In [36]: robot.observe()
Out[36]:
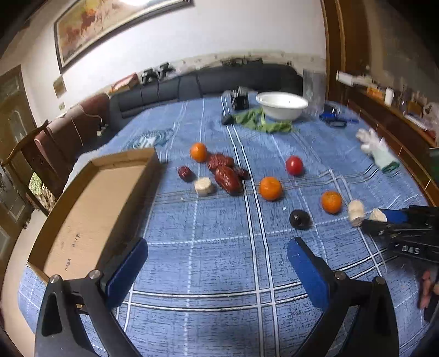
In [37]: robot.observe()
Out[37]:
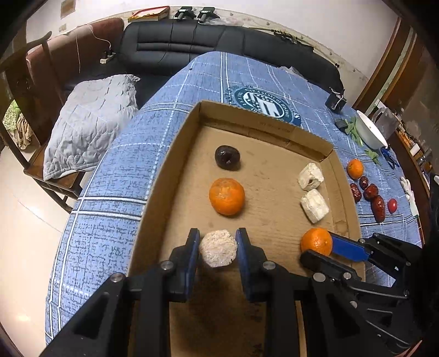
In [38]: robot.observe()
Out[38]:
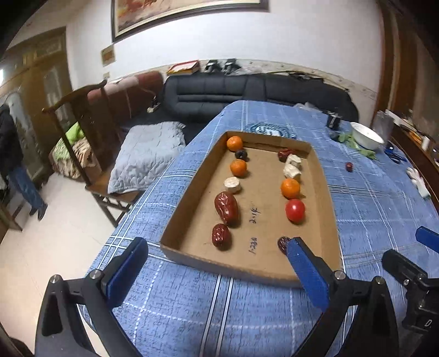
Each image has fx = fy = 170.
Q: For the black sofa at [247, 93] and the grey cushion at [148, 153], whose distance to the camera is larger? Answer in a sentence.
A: In this photo, of the black sofa at [247, 93] and the grey cushion at [148, 153], the more distant one is the black sofa.
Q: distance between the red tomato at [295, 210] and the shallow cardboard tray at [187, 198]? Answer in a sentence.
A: The straight-line distance between the red tomato at [295, 210] and the shallow cardboard tray at [187, 198] is 146 millimetres.
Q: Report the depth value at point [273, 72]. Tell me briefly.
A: The camera's distance to point [273, 72] comes out to 1165 millimetres.
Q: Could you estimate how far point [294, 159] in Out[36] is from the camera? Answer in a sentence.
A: The range from the camera to point [294, 159] in Out[36] is 241 millimetres.
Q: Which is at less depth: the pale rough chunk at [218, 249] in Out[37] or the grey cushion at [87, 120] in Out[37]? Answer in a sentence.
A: Of the pale rough chunk at [218, 249] in Out[37] and the grey cushion at [87, 120] in Out[37], the shallower in depth is the pale rough chunk.
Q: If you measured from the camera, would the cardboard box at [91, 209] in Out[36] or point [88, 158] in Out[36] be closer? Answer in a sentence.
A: In the depth comparison of the cardboard box at [91, 209] in Out[36] and point [88, 158] in Out[36], the closer one is the cardboard box at [91, 209] in Out[36].
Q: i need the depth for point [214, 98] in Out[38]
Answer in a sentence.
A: From the lens, point [214, 98] in Out[38] is about 1273 millimetres away.
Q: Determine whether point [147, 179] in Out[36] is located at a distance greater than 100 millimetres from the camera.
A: Yes
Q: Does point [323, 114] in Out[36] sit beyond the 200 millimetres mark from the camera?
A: Yes
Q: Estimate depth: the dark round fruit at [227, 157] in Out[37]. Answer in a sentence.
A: The dark round fruit at [227, 157] in Out[37] lies at roughly 162 millimetres from the camera.
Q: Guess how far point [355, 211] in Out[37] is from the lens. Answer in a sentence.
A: From the lens, point [355, 211] in Out[37] is about 142 millimetres away.
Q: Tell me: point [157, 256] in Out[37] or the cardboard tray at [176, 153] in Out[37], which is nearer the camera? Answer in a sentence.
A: When point [157, 256] in Out[37] and the cardboard tray at [176, 153] in Out[37] are compared by distance to the camera, the closer is point [157, 256] in Out[37].
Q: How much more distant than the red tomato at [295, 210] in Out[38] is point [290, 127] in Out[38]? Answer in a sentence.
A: Relative to the camera, point [290, 127] in Out[38] is deeper than the red tomato at [295, 210] in Out[38] by 264 millimetres.
